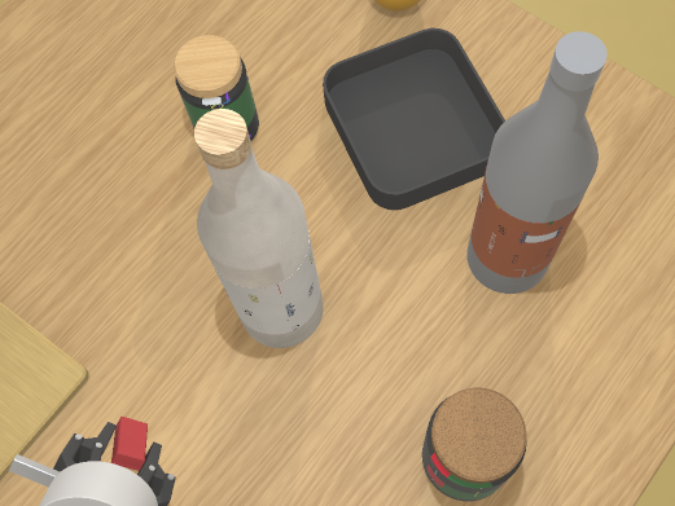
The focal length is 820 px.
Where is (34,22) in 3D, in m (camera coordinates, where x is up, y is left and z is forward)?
(0.243, 0.320, 0.892)

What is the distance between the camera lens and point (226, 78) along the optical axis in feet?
2.368

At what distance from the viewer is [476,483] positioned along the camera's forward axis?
590 millimetres

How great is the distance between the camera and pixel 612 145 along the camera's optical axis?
0.799m

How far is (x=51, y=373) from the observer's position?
72.3 centimetres

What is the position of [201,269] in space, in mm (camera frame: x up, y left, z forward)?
(-16, 126, 769)

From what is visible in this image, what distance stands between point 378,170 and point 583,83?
330 millimetres

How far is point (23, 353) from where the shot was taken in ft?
2.402

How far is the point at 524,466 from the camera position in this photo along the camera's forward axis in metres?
0.681

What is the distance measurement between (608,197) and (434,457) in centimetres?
32.8

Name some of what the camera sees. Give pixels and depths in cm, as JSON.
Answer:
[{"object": "jar", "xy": [473, 444], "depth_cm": 58.5}, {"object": "block", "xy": [130, 443], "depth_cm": 60.5}, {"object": "tray", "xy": [412, 117], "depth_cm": 81.9}, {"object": "bottle", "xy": [257, 237], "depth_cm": 54.5}]

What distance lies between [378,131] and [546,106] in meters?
0.309

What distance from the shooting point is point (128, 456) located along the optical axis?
1.950ft

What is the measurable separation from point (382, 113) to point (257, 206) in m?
0.327

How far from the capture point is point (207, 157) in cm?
47.5
